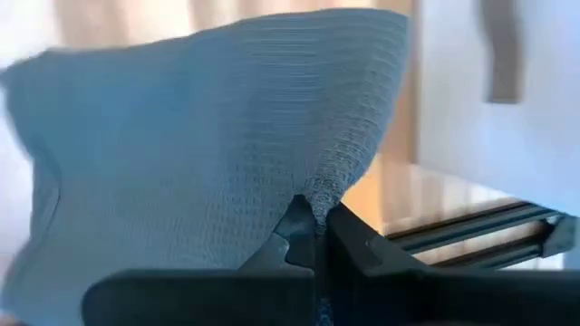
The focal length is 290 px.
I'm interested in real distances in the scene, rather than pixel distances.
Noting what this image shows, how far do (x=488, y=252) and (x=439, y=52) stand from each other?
27.3cm

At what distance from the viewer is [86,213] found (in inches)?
8.95

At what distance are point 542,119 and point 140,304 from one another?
0.267m

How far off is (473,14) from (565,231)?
33.1cm

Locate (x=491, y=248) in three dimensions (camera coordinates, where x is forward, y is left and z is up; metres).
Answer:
(0.389, -0.267, -0.112)

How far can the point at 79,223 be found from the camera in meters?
0.228

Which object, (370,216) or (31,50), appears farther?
(370,216)

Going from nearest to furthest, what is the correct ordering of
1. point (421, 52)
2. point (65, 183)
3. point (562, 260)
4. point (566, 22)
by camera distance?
point (566, 22) < point (65, 183) < point (421, 52) < point (562, 260)

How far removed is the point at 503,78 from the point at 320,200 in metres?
0.221

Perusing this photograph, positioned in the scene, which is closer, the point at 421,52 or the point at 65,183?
the point at 65,183

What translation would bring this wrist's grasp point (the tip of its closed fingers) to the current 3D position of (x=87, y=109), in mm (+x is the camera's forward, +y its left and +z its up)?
(116, 167, 61)

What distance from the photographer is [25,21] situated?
21.1cm

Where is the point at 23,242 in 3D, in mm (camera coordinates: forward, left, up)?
(239, 219, -64)

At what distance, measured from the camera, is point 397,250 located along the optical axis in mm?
67

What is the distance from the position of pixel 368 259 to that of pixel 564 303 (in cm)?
3.2

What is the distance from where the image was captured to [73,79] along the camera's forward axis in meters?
0.219

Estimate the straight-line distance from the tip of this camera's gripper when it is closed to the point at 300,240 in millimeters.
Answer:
39

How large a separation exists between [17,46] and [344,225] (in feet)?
0.890

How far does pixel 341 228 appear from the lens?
0.079m

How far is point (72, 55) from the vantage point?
216mm

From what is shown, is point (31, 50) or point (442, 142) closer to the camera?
point (31, 50)

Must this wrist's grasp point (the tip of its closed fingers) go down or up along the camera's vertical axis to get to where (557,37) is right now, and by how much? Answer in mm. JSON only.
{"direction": "up", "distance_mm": 101}

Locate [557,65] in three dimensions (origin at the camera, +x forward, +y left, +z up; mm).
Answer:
(192, -176, 65)

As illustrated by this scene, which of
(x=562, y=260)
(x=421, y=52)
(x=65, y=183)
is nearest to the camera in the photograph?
(x=65, y=183)

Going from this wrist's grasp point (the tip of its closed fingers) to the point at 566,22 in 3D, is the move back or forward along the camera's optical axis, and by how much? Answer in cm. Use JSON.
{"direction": "forward", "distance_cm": 7.5}

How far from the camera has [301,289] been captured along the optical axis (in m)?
0.035

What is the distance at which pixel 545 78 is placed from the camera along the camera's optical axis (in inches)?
7.91
